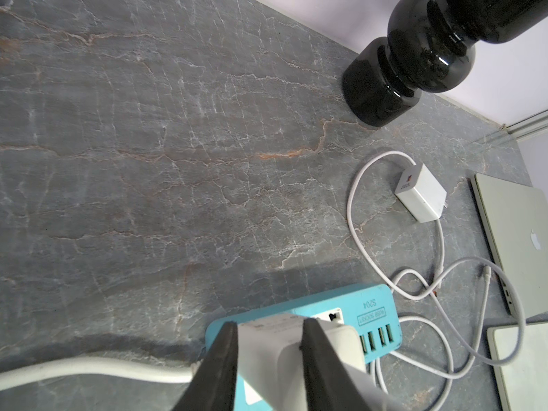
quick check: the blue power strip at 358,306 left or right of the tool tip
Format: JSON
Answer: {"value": "right"}
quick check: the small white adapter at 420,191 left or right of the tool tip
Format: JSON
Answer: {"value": "right"}
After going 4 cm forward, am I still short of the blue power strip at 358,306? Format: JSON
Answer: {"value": true}
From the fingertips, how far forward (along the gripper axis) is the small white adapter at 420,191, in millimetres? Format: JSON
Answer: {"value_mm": 188}
